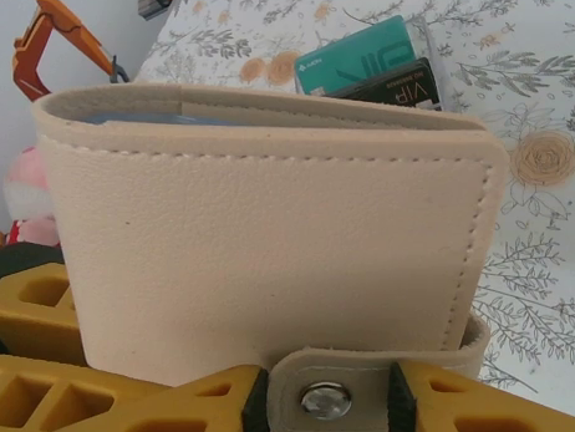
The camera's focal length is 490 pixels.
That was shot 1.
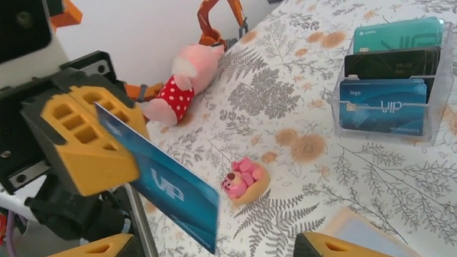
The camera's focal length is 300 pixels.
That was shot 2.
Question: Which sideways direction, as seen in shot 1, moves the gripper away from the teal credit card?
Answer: Left.

